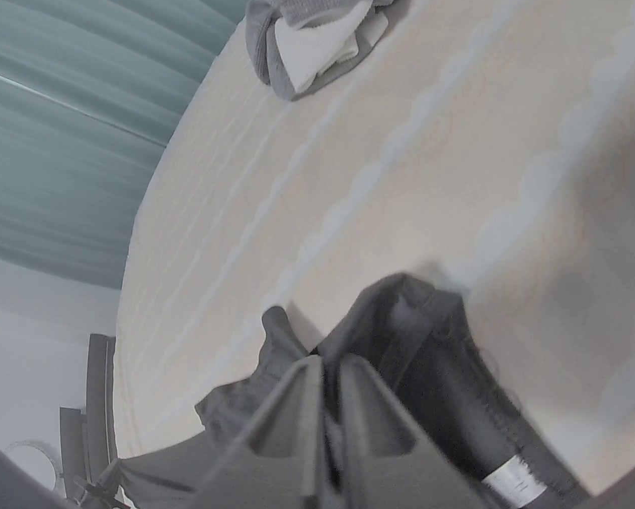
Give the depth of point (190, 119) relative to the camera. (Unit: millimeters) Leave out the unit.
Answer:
705
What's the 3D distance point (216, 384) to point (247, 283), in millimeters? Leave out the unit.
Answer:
105
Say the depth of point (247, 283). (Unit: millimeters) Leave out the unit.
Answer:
220
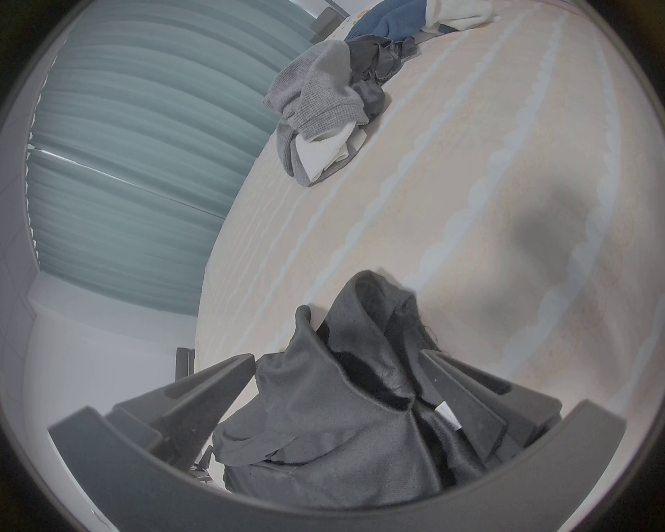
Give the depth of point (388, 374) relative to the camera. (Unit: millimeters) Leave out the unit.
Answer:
104
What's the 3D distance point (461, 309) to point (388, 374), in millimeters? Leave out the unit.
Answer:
62
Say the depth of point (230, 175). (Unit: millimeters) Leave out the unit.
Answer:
1208
